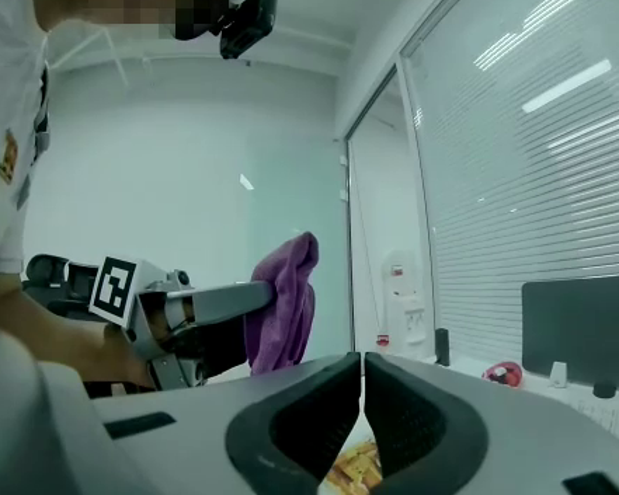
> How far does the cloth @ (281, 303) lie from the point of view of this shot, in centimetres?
approximately 19.1 cm
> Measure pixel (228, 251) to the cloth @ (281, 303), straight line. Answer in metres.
approximately 1.583 m
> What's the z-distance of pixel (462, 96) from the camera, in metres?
approximately 0.572 m
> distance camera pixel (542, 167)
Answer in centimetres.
approximately 31.9 cm
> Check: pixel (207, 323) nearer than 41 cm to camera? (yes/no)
yes
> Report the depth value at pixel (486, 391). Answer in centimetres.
approximately 5.2 cm
